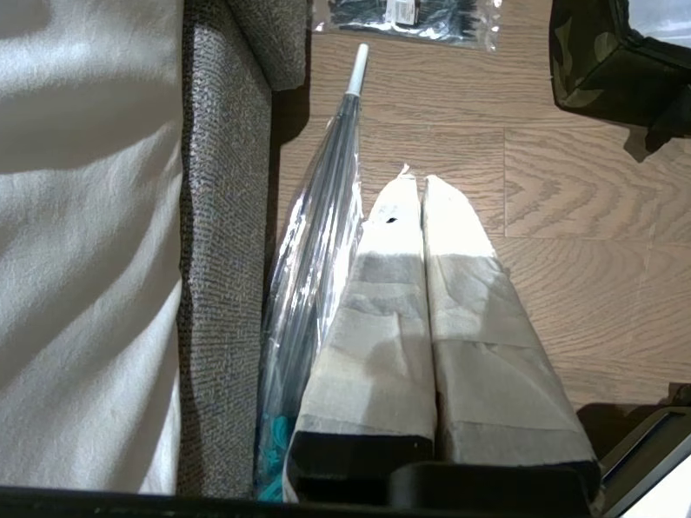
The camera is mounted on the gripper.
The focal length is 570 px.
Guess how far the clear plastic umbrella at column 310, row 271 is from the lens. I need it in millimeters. 625
